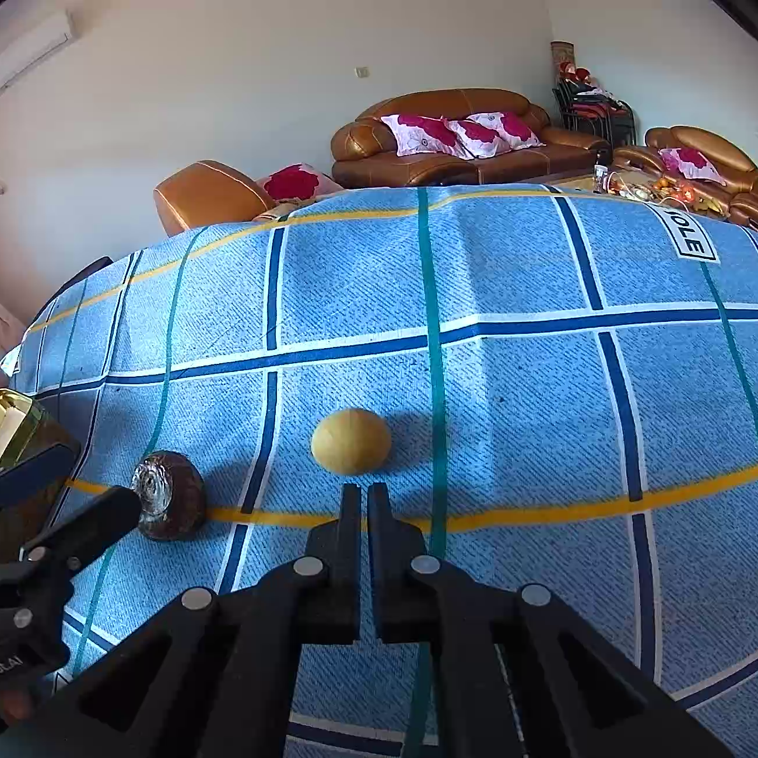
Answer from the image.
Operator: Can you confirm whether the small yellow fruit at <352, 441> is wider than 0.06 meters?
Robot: no
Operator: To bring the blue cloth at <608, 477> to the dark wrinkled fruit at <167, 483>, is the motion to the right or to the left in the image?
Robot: left
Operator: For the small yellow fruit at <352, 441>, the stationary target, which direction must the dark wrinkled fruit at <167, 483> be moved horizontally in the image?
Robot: right
